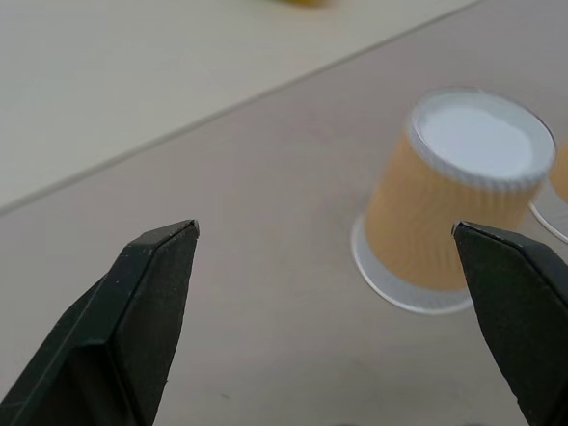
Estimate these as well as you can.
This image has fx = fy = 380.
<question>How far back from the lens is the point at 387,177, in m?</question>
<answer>0.166</answer>
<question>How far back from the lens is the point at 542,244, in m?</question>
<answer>0.078</answer>
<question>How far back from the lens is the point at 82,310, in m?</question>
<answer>0.066</answer>
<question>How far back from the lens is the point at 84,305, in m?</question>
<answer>0.067</answer>
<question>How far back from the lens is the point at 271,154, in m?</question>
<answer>0.242</answer>
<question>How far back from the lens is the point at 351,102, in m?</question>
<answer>0.277</answer>
